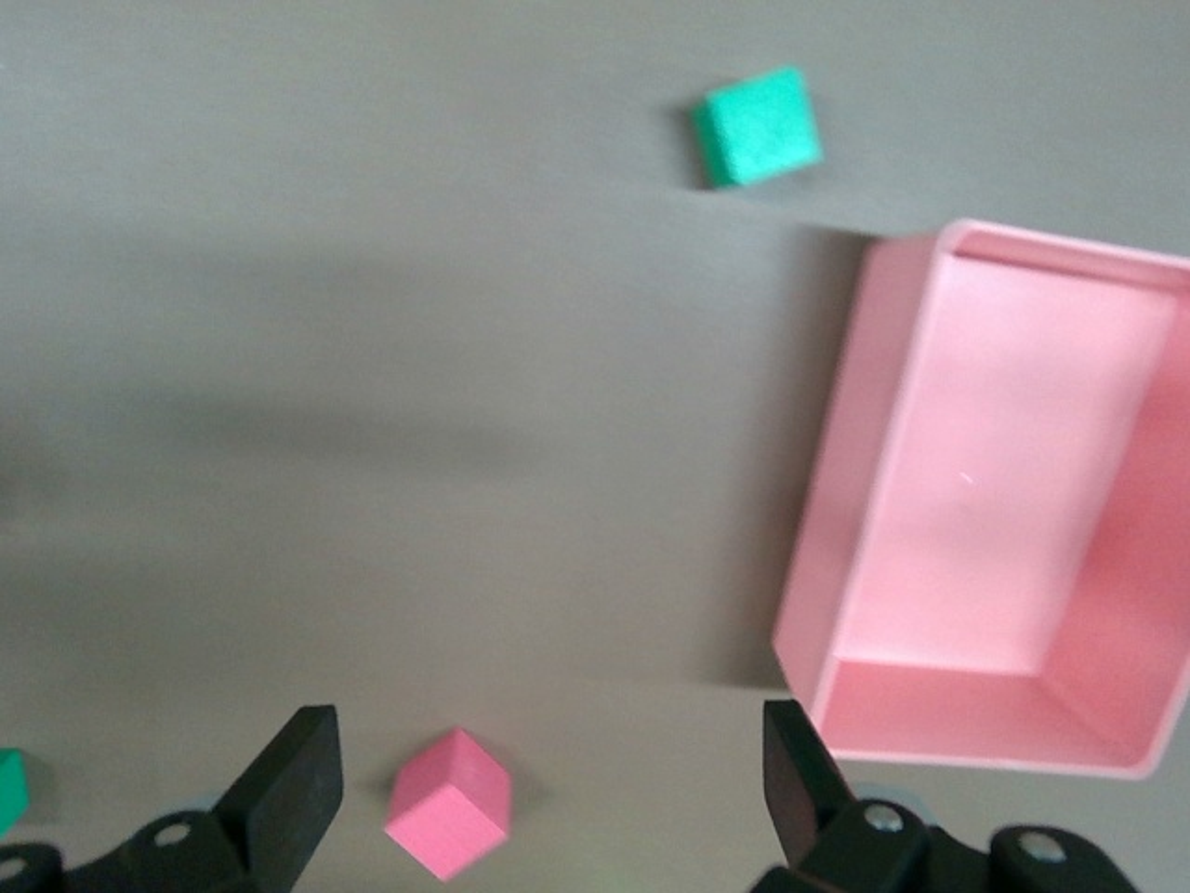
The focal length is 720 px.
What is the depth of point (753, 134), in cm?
38.1
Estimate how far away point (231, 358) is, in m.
0.441
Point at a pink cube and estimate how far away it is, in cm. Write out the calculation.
Pixel: (452, 791)
Edge pixels: (408, 763), (493, 847)
Span in the image = sqrt((493 - 408)^2 + (847 - 763)^2) = 120 px
True span ≈ 8.7 cm
Depth = focal length * true span / span in the image = 720 * 8.7 / 120 = 52.2 cm
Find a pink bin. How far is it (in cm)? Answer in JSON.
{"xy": [986, 609], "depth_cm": 54.0}
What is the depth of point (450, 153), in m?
0.418
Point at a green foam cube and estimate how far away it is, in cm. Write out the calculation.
Pixel: (757, 131)
Edge pixels: (701, 143), (812, 112)
Span in the image = sqrt((812 - 701)^2 + (143 - 112)^2) = 115 px
True span ≈ 6.3 cm
Depth = focal length * true span / span in the image = 720 * 6.3 / 115 = 39.4 cm
